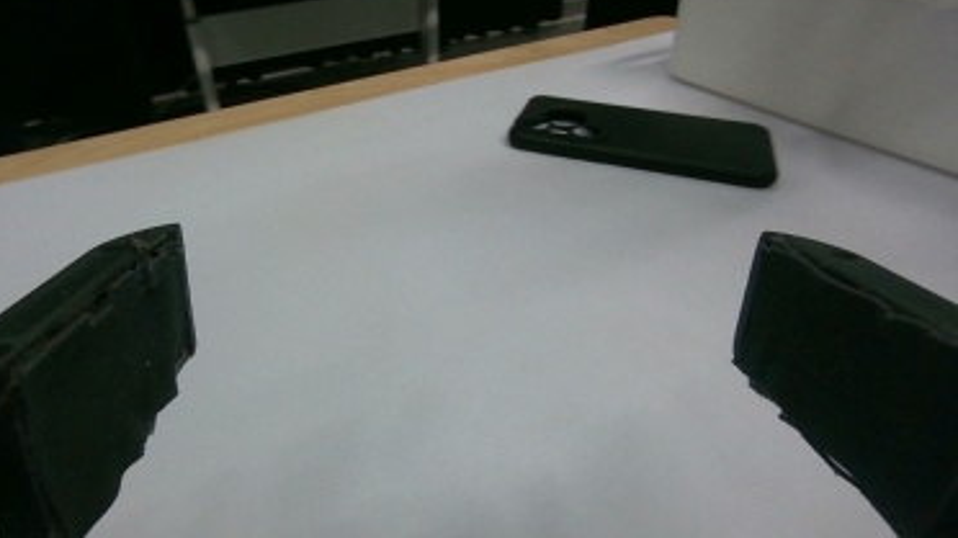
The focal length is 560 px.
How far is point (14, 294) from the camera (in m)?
0.270
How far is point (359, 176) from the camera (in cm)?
35.5
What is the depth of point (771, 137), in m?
0.364
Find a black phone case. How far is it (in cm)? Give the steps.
Location: (691, 145)
Opposite edges: (518, 117), (772, 158)
Apparent size = √((772 − 518)² + (158 − 117)²) = 257 px
Physical size ≈ 15.9 cm
Distance from the camera = focal length × physical size / apparent size = 560 × 15.9 / 257 = 34.6 cm
